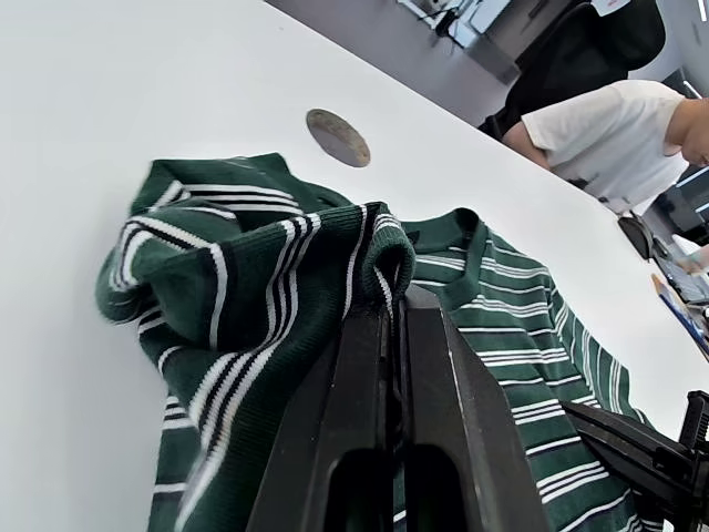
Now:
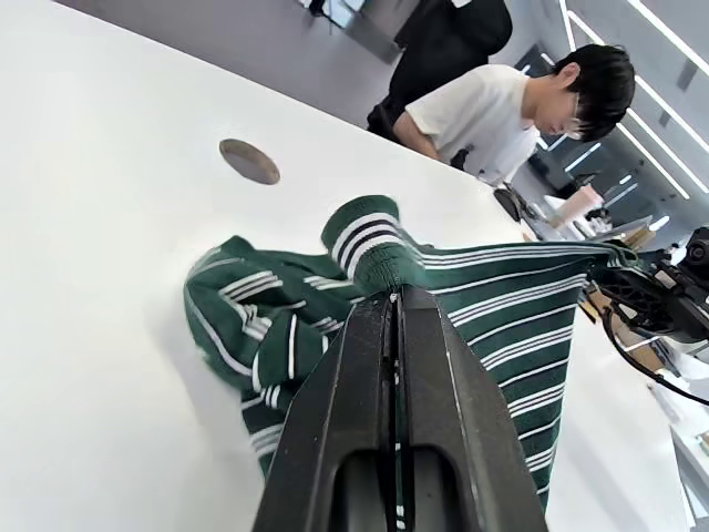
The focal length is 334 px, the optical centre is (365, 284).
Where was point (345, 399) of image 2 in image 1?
on the gripper
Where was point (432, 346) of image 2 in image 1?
on the gripper
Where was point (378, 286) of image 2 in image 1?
on the gripper
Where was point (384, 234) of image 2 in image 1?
moved
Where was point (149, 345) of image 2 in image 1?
hidden
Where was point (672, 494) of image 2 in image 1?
out of view
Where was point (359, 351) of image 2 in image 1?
on the gripper
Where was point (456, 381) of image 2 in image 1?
on the gripper
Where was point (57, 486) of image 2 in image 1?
out of view
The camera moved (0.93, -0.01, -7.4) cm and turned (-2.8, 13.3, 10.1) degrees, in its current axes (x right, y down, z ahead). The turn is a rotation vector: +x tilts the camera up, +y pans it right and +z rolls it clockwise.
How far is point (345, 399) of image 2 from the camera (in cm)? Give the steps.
Match in image 1: it moves with the camera, so can't triangulate
Depth ≈ 5.8 cm
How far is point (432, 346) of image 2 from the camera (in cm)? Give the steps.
Match in image 1: it moves with the camera, so can't triangulate
Depth ≈ 6.6 cm
